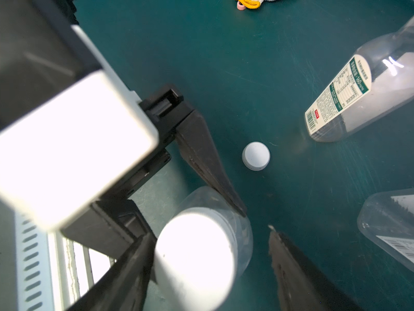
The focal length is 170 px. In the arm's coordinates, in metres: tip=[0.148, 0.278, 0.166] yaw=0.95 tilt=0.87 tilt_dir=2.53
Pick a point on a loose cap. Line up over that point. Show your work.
Loose cap: at (256, 156)
Going straight down, the gripper lands at: (209, 245)
Offset right in the image ≈ 0.071 m
Offset up in the image ≈ 0.101 m
Image right, in the arm's axes = (cos(yaw), sin(yaw)) = (cos(0.95), sin(0.95)) = (0.582, 0.813)
Image up, in the arm's axes = (-sin(yaw), cos(yaw)) = (-0.813, 0.582)
Move = offset right * image right + offset up * image up = 0.071 * (0.582, 0.813) + 0.101 * (-0.813, 0.582) = (-0.041, 0.117) m
Goal = tip + move = (0.148, 0.278) + (-0.041, 0.117) = (0.107, 0.395) m
Length of the move = sqrt((-0.041)^2 + 0.117^2) = 0.124 m
Already lined up (within 0.02 m)? 0.124 >= 0.02, so no
